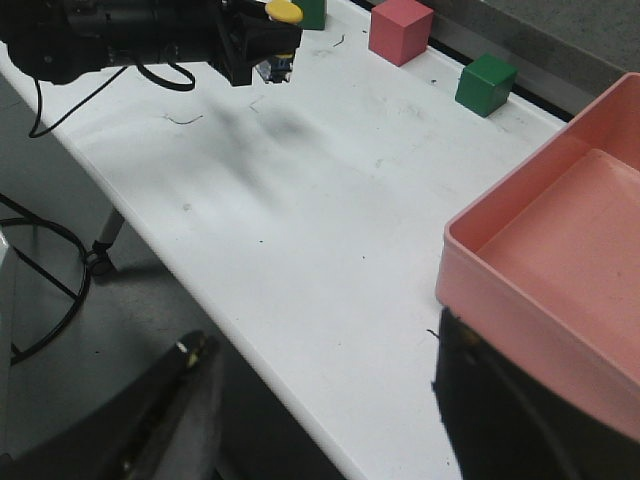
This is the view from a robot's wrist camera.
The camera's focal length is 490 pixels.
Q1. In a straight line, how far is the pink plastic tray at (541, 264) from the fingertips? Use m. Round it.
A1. around 0.43 metres

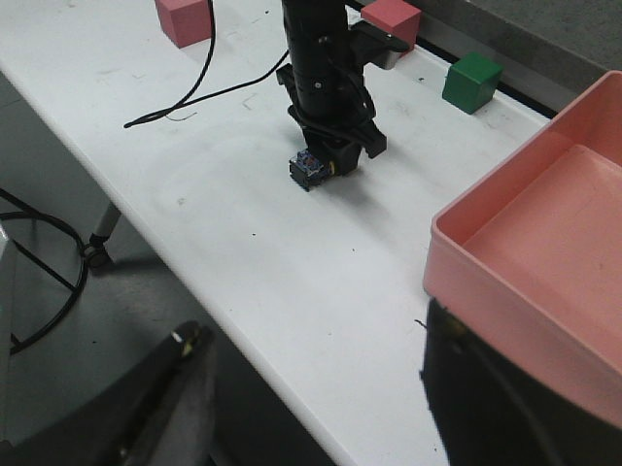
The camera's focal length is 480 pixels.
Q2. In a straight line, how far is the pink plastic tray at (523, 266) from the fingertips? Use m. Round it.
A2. around 0.42 metres

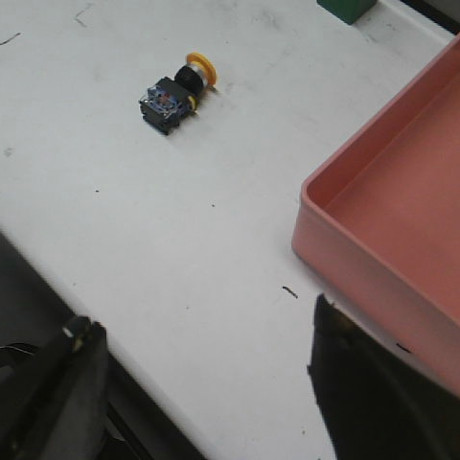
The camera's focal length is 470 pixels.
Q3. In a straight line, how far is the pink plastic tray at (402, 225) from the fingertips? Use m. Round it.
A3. around 0.34 metres

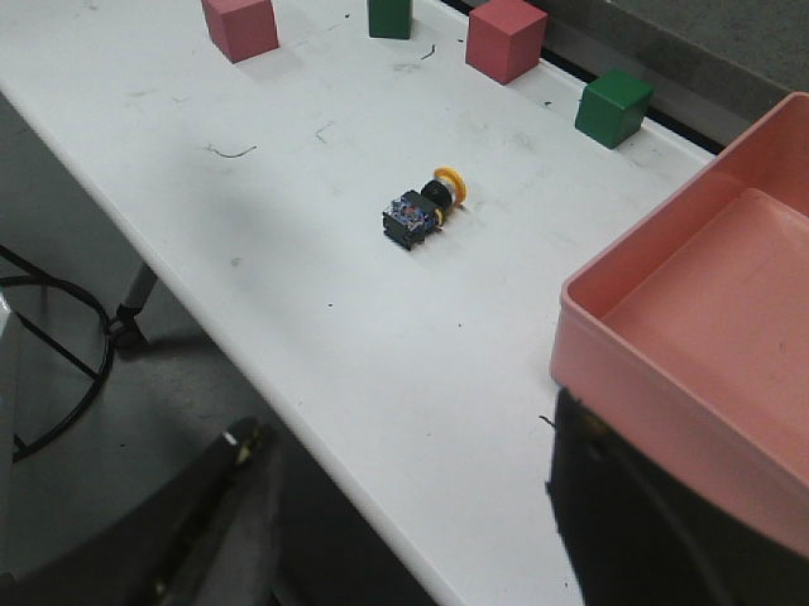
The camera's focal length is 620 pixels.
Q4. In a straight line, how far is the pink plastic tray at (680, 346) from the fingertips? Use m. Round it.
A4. around 0.42 metres

